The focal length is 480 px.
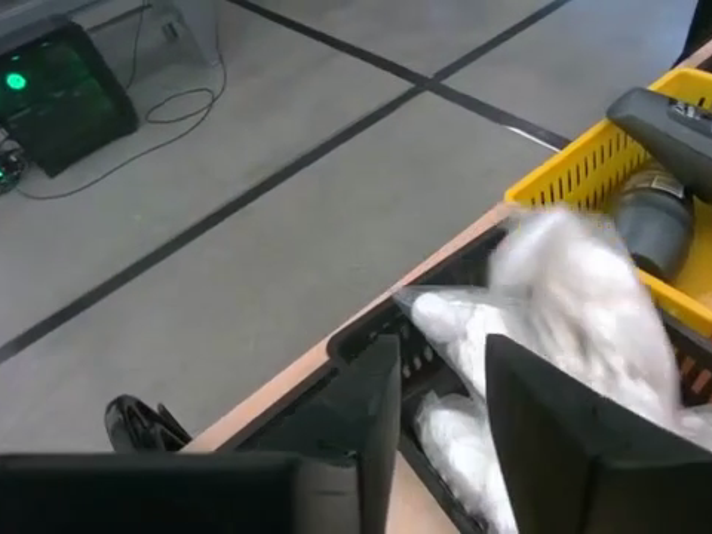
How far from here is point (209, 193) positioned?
2.052 m

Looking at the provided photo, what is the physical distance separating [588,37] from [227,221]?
5.800 feet

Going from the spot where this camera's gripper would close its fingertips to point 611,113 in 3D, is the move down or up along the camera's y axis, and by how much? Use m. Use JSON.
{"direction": "up", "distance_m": 0.102}

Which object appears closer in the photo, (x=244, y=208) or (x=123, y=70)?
(x=244, y=208)

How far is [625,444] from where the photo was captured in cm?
5.7

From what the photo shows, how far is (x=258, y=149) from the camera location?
7.156 feet

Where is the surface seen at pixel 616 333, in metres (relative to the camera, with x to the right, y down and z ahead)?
(0.082, 0.021, 0.143)

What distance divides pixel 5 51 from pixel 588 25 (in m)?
2.598

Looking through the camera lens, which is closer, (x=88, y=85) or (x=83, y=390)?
(x=83, y=390)

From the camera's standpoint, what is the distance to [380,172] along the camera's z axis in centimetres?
182.4

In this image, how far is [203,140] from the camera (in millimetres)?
2364

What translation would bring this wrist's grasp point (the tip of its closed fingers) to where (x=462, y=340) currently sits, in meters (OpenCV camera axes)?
(0.020, 0.009, 0.078)

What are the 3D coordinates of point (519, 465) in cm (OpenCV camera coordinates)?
(2.9, 3.4, 8.0)

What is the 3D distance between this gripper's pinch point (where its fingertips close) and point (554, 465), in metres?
0.042

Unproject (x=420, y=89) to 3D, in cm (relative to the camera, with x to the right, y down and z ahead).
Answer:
(29.2, -79.5, 214.0)

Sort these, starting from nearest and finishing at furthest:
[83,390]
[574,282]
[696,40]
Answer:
[574,282] → [696,40] → [83,390]

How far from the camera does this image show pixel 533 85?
1938 mm

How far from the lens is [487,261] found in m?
0.219

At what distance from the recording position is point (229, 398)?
135.0 centimetres

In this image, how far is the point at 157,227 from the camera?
199.5cm

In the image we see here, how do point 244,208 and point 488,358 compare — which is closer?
point 488,358

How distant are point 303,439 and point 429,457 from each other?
0.127 m

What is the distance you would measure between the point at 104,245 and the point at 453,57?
1.740 m

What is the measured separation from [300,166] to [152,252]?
65.4cm

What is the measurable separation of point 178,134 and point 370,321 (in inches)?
99.44

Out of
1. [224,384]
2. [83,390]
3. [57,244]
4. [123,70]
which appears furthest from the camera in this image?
[123,70]

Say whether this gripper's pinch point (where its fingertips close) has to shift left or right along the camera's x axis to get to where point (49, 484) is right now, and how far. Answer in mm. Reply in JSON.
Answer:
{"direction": "left", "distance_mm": 43}
